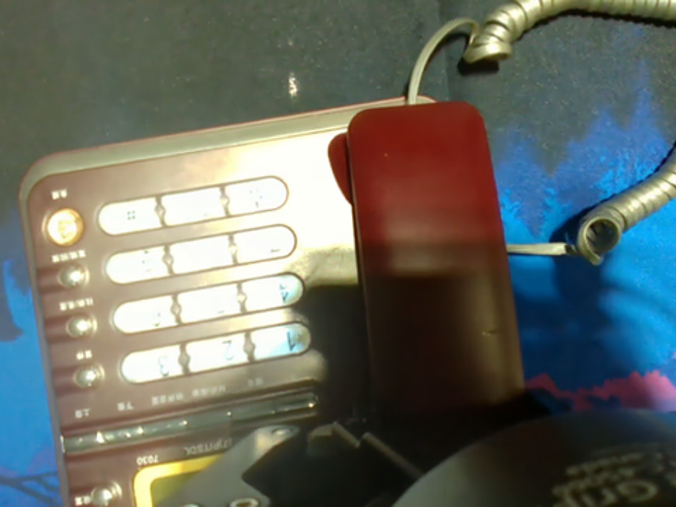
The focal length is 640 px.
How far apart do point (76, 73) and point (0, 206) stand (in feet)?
0.204

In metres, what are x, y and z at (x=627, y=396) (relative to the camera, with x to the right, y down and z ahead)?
(0.129, 0.064, 0.285)

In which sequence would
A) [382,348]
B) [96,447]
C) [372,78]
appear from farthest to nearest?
[372,78] > [96,447] > [382,348]

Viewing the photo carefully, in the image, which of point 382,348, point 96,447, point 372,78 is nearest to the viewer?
point 382,348

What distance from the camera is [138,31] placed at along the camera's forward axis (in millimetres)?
257

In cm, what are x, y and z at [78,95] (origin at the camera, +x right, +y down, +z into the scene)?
(-10.4, -6.4, 25.8)

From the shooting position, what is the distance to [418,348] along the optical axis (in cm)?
19.5

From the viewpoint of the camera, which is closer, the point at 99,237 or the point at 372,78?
the point at 99,237

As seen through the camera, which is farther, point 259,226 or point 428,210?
point 259,226

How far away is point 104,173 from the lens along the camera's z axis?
0.776 ft

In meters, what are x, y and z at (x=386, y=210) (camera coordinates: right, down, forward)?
(0.016, -0.014, 0.203)

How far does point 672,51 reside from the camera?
0.270 meters

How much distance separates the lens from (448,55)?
0.265m

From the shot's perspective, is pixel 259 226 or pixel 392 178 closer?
pixel 392 178

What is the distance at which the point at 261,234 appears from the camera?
23.8cm

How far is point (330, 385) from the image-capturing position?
0.236 meters

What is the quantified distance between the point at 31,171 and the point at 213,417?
114 millimetres

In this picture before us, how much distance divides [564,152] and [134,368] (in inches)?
7.66

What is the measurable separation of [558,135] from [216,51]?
0.147 m

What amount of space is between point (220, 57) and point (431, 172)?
0.360ft

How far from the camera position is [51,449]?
0.274 metres

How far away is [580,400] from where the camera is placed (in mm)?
284
